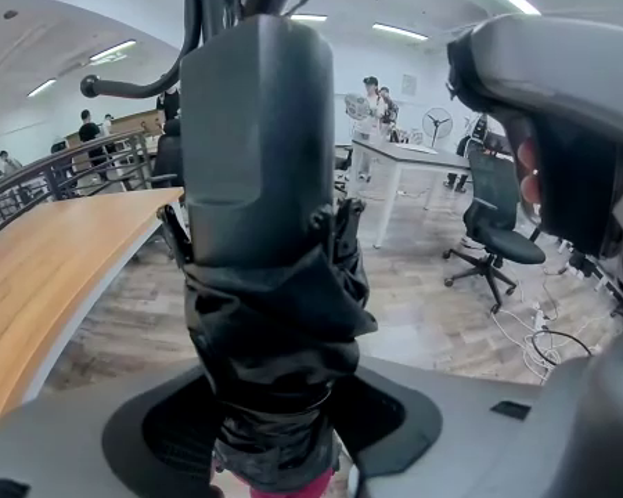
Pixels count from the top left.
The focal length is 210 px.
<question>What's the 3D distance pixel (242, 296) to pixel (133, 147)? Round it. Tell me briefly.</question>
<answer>Around 290 cm, point to point.</answer>
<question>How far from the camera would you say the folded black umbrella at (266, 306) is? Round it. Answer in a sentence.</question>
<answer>That's 6 cm.</answer>
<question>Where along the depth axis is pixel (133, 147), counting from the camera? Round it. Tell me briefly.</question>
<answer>Looks like 176 cm.</answer>
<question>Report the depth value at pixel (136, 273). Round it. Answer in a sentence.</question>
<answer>The camera is 132 cm from pixel (136, 273).</answer>
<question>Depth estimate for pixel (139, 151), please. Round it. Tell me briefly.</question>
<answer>Approximately 186 cm.</answer>
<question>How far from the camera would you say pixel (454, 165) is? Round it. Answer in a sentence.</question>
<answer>I'd say 151 cm.</answer>
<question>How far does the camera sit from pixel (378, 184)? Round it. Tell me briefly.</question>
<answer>310 cm.</answer>
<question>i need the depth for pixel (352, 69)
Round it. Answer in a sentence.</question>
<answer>The camera is 378 cm from pixel (352, 69).</answer>
